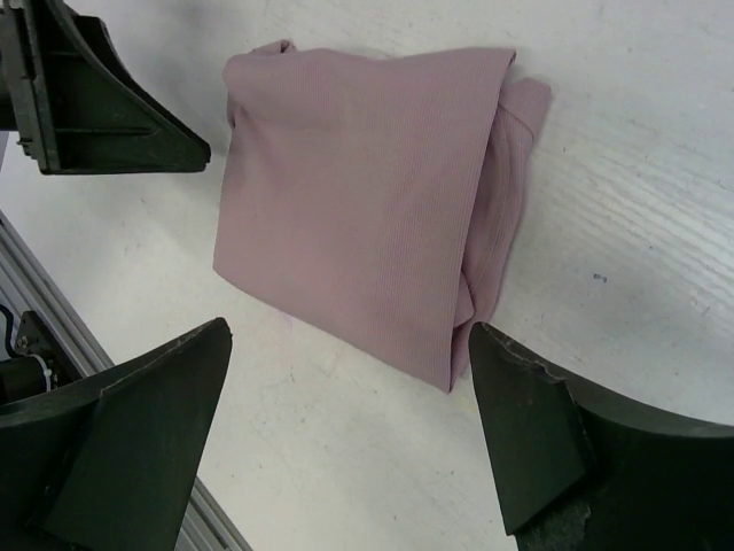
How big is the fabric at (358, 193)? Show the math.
Actual size ~ 17.4 cm
Edge pixels: (323, 328), (393, 59)
Apparent size = sqrt((393 - 323)**2 + (328 - 59)**2) = 278 px
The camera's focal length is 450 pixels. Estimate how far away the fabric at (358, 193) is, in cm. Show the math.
Depth = focal length * actual size / apparent size = 450 * 17.4 / 278 = 28.2 cm
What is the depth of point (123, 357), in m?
0.474
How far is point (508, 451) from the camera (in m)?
0.110
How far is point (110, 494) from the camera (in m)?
0.082
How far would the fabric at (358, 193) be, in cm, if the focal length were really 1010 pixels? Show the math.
Depth = focal length * actual size / apparent size = 1010 * 17.4 / 278 = 63.2 cm
